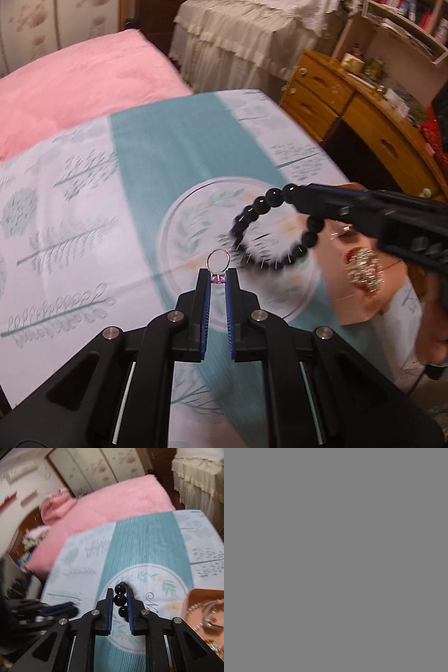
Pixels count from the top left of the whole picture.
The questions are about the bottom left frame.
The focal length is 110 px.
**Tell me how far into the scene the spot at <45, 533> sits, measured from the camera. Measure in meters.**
1.413

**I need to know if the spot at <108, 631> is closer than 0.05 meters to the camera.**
no

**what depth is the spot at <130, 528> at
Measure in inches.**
14.0

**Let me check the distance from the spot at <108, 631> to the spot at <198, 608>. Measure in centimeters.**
18.0

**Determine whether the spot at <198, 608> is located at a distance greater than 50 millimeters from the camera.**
yes

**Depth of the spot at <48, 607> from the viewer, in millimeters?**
125

